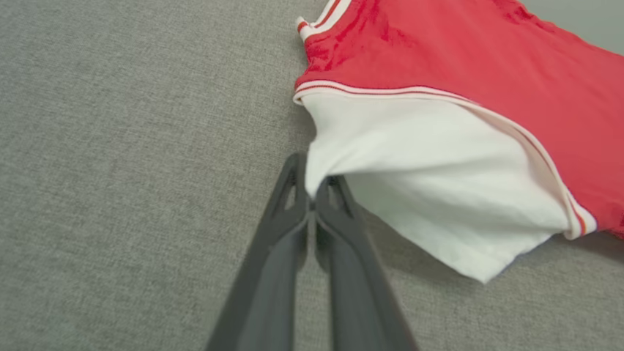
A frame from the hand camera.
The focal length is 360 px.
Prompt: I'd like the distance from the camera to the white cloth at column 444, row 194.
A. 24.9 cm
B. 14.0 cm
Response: B. 14.0 cm

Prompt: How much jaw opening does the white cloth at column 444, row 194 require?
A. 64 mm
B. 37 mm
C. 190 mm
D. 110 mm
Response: A. 64 mm

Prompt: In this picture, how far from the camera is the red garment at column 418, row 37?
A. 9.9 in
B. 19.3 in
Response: A. 9.9 in

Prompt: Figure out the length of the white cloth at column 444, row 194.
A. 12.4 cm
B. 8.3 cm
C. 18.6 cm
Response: A. 12.4 cm

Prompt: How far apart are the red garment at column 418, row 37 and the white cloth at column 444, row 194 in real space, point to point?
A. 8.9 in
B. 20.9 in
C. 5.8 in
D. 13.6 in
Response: C. 5.8 in

